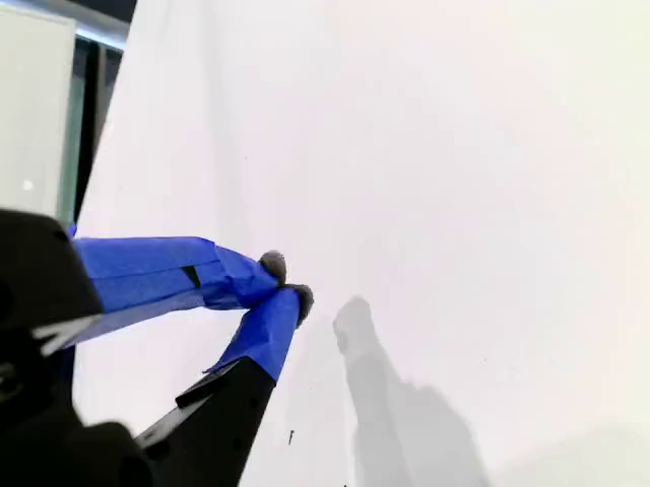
Looking at the spot at <369, 389> and the spot at <457, 378>, the one further back is the spot at <369, 389>.
The range from the camera to the spot at <321, 298> is 17.0cm.
Measured from the camera, the closer of the spot at <371, 413> and the spot at <265, 436> is the spot at <371, 413>.
